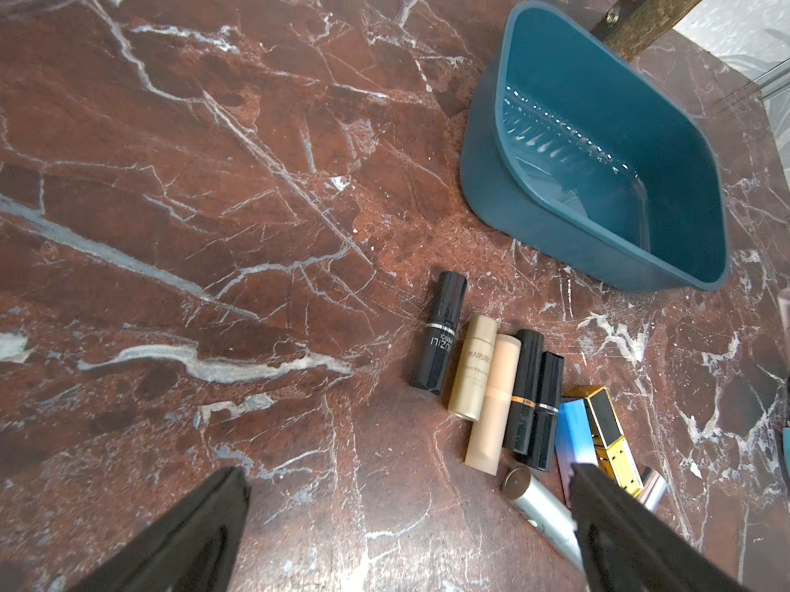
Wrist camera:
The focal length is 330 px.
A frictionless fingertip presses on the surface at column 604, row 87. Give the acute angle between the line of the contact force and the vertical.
approx. 80°

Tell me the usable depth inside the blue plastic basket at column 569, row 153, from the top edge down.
approx. 6 cm

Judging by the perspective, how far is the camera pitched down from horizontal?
approx. 65°

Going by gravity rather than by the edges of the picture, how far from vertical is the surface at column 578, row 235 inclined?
approx. 11°

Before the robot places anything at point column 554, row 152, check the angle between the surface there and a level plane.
approx. 2°

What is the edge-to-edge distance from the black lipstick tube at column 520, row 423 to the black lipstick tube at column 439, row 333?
approx. 5 cm

